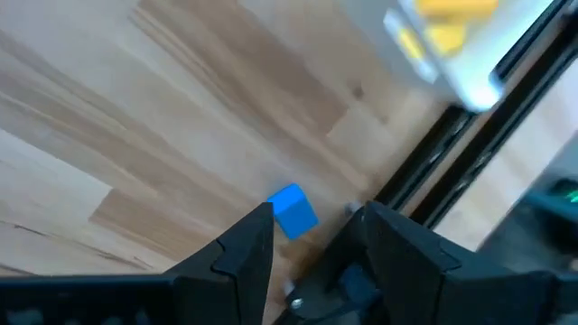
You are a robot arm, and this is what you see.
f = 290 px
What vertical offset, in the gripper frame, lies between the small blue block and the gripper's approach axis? Down by 7.6 cm
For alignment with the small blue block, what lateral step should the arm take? Left by 0.9 cm
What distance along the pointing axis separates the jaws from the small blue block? 12.4 cm
